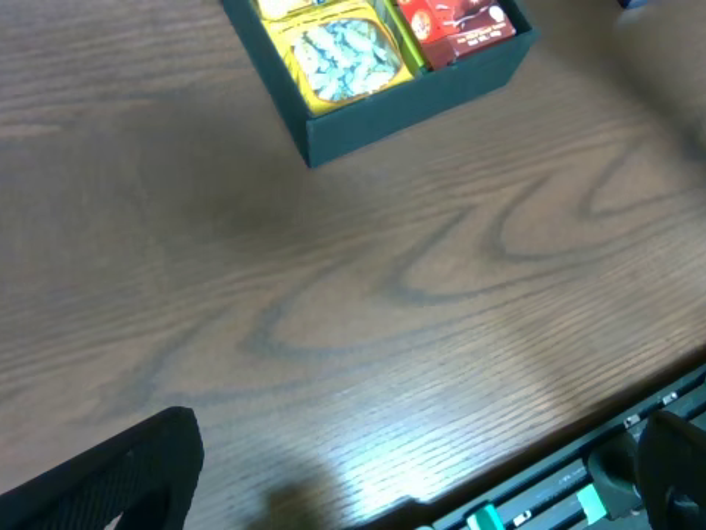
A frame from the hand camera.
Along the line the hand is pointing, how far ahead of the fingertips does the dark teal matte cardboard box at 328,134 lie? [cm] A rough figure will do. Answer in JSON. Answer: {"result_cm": 29}
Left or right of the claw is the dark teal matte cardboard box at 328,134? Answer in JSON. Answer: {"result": "left"}
